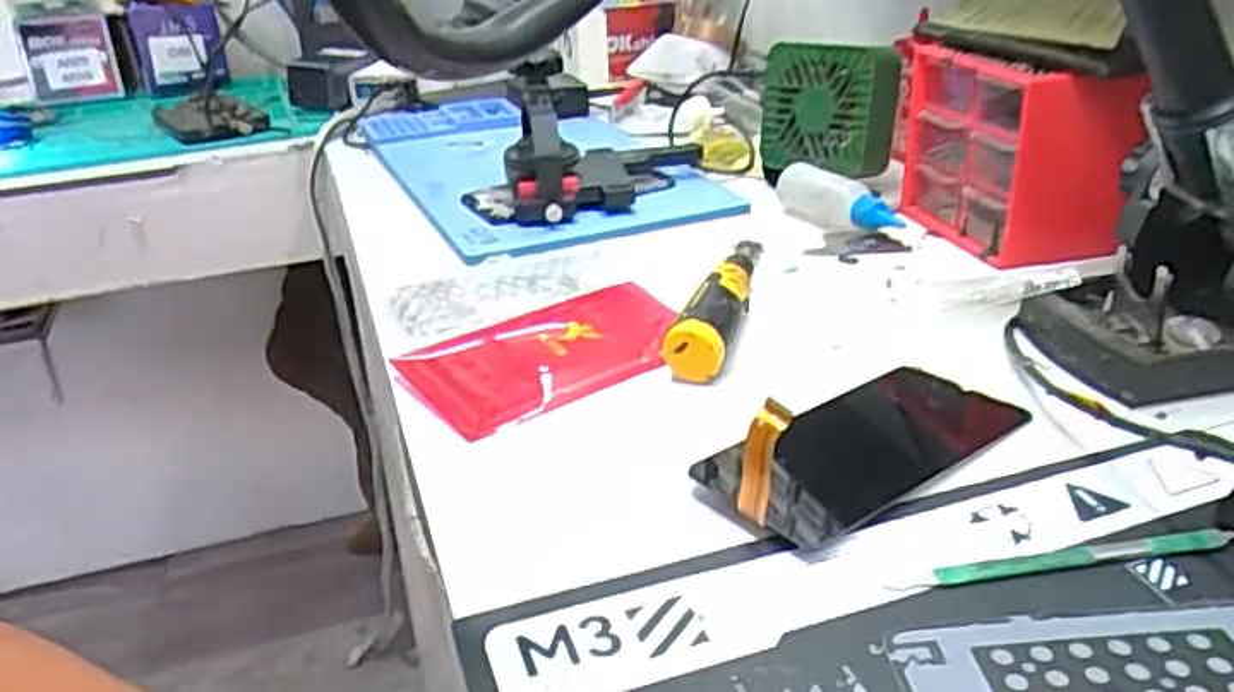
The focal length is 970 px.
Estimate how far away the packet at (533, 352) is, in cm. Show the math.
Edges: (417, 400), (676, 315)
True span across the line of sight ≈ 14.8 cm
Span in pixels = √((676 - 417)² + (400 - 315)²) = 273 px
Distance from the camera = focal length × true span / span in pixels = 970 × 14.8 / 273 = 52.6 cm
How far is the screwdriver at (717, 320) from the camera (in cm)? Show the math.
Edges: (742, 241), (680, 381)
True span across the line of sight ≈ 8.8 cm
Span in pixels = √((742 - 680)² + (381 - 241)²) = 153 px
Distance from the camera = focal length × true span / span in pixels = 970 × 8.8 / 153 = 55.8 cm
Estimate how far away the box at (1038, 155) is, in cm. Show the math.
Edges: (904, 138), (1143, 138)
True span across the line of sight ≈ 15.9 cm
Span in pixels = 1143 - 904 = 239 px
Distance from the camera = focal length × true span / span in pixels = 970 × 15.9 / 239 = 64.5 cm
